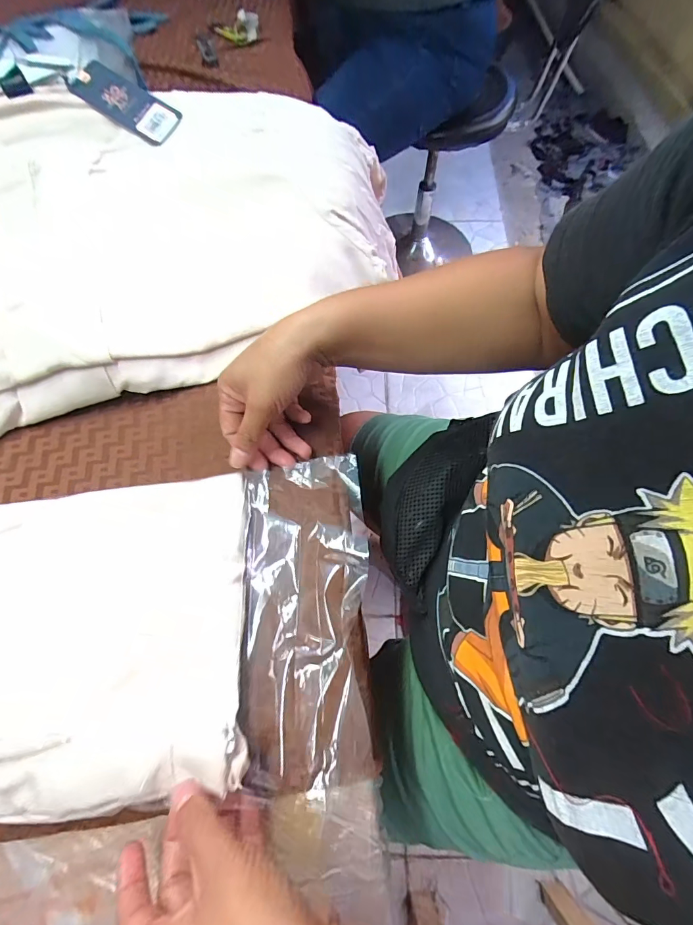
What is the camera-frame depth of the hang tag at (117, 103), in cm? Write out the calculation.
Edges: (80, 74), (173, 133)
True size parallel to the image plane: about 11.6 cm
Apparent size = sqrt((173 - 80)^2 + (133 - 74)^2) = 110 px
Focal length: about 400 px
Depth = focal length * true size / apparent size = 400 * 11.6 / 110 = 42.2 cm
